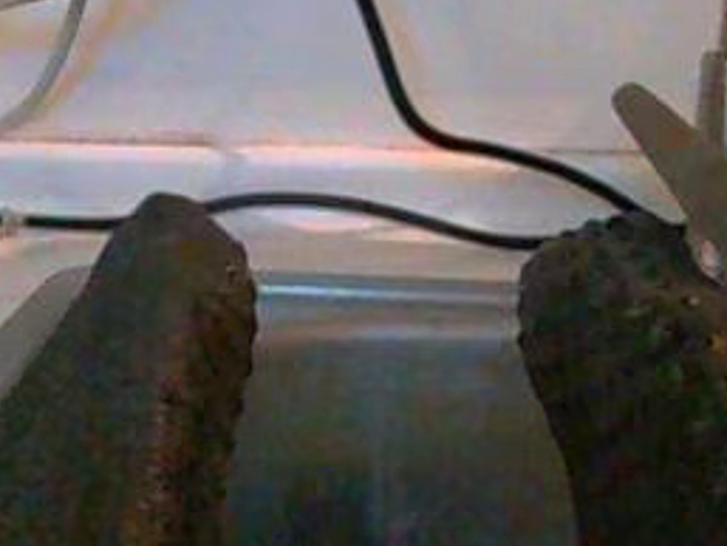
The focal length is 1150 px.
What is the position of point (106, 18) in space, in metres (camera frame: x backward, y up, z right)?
(-0.483, 0.112, -0.113)

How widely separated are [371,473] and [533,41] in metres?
0.19

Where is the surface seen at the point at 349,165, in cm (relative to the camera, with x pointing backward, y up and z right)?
(-49.8, 4.8, -0.7)

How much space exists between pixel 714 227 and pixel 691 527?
0.36 meters

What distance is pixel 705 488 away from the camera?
7.2 centimetres

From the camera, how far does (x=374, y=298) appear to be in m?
0.44

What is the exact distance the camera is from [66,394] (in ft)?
0.23

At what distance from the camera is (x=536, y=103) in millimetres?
491

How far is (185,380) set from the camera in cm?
7.4

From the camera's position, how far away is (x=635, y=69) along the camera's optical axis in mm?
482

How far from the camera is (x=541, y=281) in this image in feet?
0.34

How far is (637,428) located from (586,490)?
0.01 meters

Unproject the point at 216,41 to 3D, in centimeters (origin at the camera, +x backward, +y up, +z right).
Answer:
(-48.8, 10.2, -6.5)

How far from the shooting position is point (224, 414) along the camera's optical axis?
8.3 centimetres

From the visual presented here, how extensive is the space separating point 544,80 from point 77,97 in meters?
0.21

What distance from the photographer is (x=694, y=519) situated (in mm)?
73
